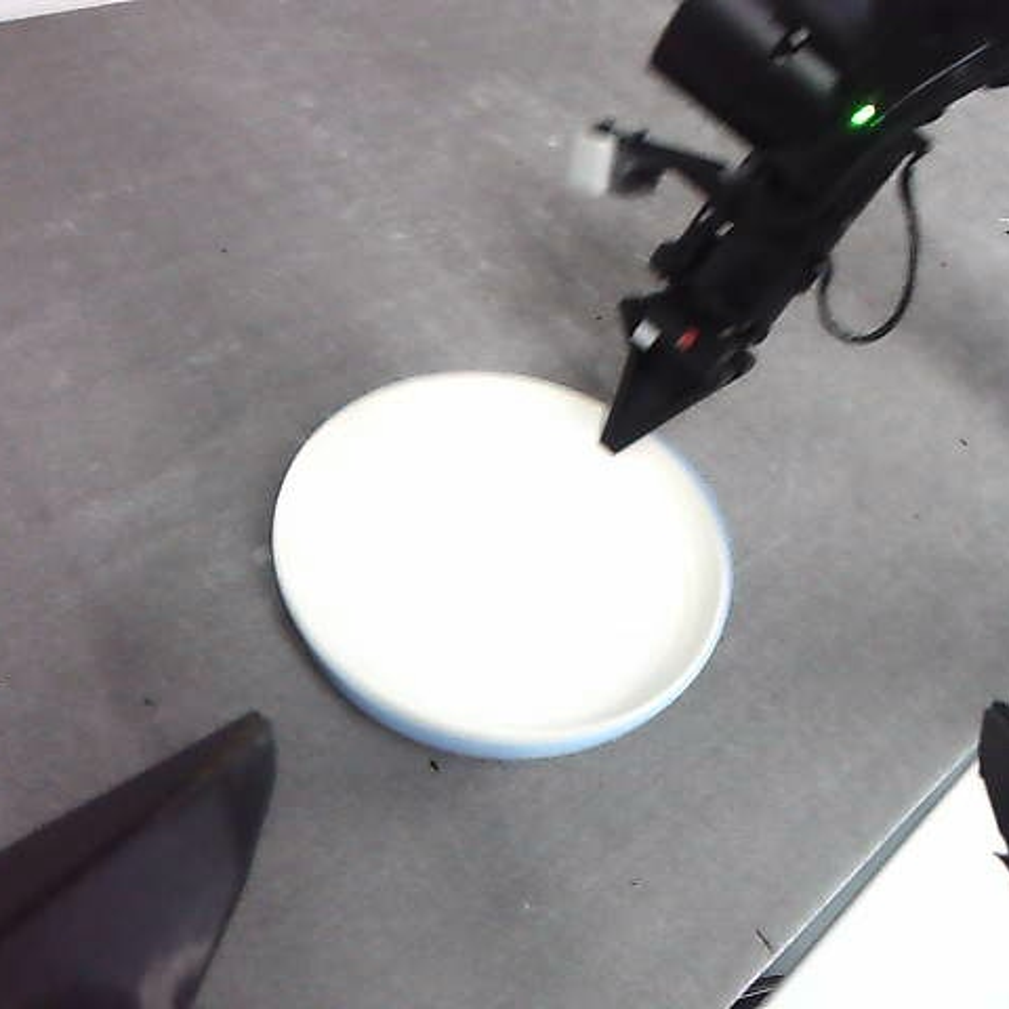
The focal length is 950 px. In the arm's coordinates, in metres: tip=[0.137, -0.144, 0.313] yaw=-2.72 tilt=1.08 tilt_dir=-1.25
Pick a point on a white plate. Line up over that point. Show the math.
White plate: at (488, 560)
Where the gripper would land: below the image
Gap right in the image ≈ -0.025 m
Gap up in the image ≈ 0.225 m
Image right, in the arm's axes = (cos(yaw), sin(yaw)) = (cos(-2.72), sin(-2.72)) = (-0.912, -0.409)
Image up, in the arm's axes = (-sin(yaw), cos(yaw)) = (0.409, -0.912)
Move = gap right × image right + gap up × image up = -0.025 × (-0.912, -0.409) + 0.225 × (0.409, -0.912) = (0.115, -0.195) m
Target = tip + move = (0.137, -0.144) + (0.115, -0.195) = (0.252, -0.339) m
Distance to move = √(0.115² + (-0.195)²) = 0.226 m
Lined up before moving (within 0.02 m)? 0.226 ≥ 0.02, so no
